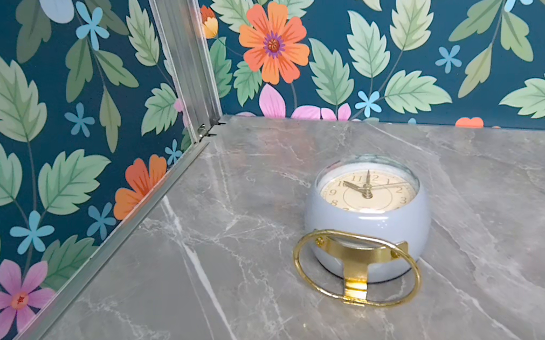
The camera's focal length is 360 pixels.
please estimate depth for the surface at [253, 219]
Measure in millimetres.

329 mm

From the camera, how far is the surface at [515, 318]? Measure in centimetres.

19.9 cm

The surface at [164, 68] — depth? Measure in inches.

18.1 in

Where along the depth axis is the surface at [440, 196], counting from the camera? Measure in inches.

12.2 in

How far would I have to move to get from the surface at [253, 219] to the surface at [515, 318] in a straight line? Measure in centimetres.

21.8 cm

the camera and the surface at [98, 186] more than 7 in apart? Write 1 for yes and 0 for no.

1

